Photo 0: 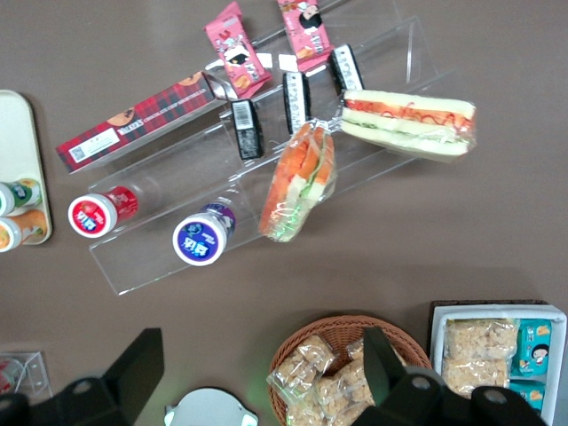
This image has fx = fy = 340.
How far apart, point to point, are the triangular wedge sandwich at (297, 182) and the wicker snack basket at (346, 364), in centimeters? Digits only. 43.1
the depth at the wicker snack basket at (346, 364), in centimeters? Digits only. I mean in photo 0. 61.9
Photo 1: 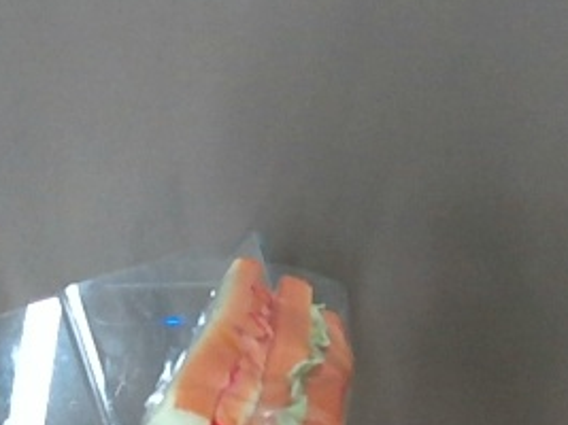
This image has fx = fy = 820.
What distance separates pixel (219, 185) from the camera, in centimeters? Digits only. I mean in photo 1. 46.2
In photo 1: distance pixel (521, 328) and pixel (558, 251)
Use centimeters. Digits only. 4.9
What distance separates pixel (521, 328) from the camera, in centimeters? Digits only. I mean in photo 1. 46.9
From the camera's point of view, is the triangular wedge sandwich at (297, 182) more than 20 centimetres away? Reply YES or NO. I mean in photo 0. YES
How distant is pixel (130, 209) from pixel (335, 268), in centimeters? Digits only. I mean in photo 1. 11.8
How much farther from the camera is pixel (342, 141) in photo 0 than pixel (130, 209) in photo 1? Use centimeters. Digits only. 10.3
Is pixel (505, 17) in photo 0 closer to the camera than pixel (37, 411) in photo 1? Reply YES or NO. NO
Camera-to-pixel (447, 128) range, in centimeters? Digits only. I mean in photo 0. 30.8
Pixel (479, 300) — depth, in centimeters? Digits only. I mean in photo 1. 46.9
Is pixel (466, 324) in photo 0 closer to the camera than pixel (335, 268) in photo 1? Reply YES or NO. NO
